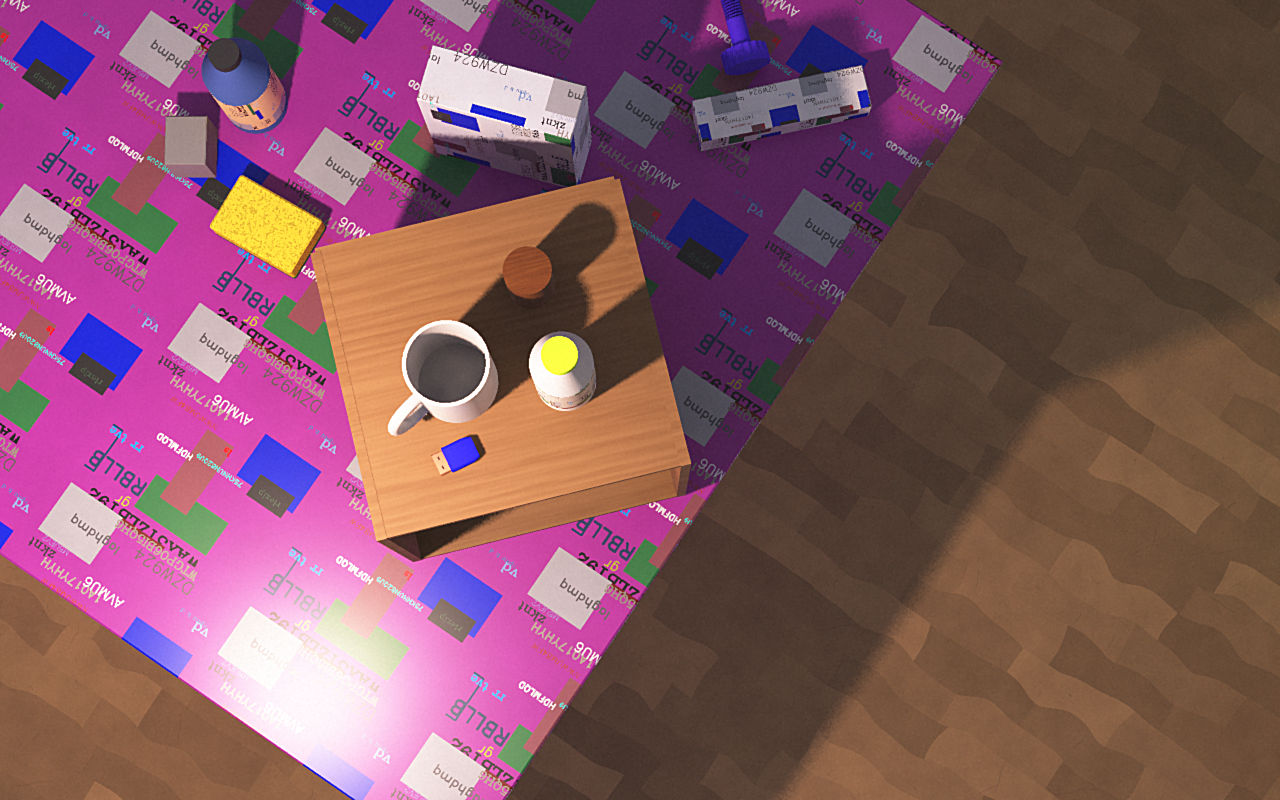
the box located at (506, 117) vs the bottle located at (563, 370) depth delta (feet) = 0.9
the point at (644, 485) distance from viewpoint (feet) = 7.1
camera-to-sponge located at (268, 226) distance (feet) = 7.1
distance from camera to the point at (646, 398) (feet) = 6.2
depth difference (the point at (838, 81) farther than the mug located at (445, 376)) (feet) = 1.0
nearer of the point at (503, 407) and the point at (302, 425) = point at (503, 407)
